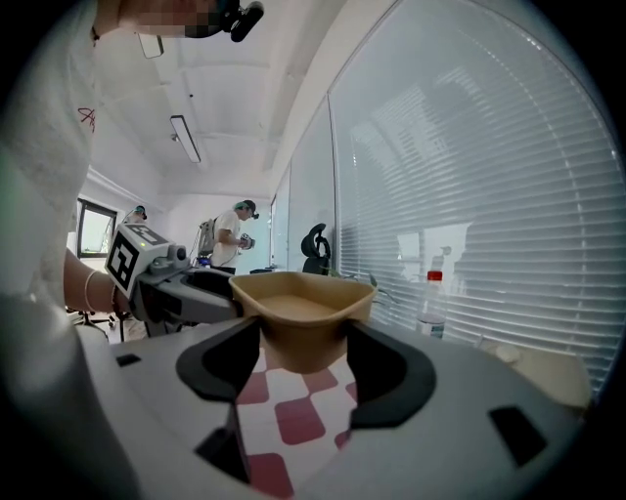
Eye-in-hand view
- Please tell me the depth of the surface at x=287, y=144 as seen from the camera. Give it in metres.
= 2.03
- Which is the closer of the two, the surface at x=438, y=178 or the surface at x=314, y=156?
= surface at x=438, y=178
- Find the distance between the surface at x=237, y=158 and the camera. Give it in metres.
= 3.00
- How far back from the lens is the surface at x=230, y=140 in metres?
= 2.36
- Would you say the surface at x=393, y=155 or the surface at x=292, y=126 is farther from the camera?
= surface at x=292, y=126
